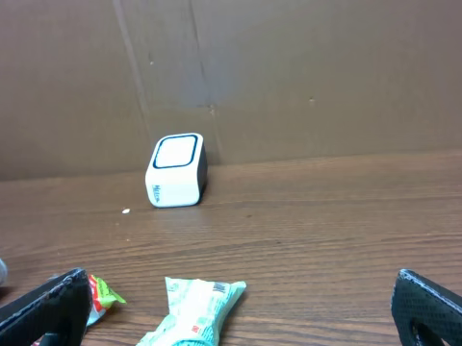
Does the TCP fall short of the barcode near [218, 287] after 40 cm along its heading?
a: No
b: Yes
a
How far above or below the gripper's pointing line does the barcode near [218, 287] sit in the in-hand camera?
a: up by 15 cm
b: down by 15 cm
b
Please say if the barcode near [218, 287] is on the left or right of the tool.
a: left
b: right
a
